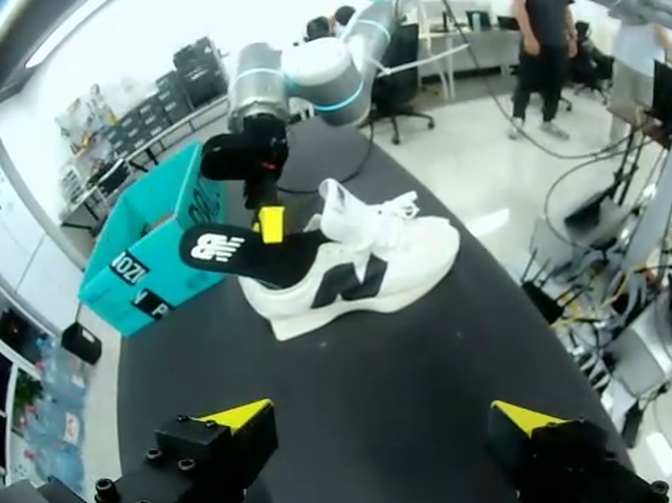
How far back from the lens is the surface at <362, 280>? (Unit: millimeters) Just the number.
358

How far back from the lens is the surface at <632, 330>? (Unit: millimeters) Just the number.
554

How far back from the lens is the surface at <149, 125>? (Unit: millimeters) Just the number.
2243

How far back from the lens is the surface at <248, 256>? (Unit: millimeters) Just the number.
340

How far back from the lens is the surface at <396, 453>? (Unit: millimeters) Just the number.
259

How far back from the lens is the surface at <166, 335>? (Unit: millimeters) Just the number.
484

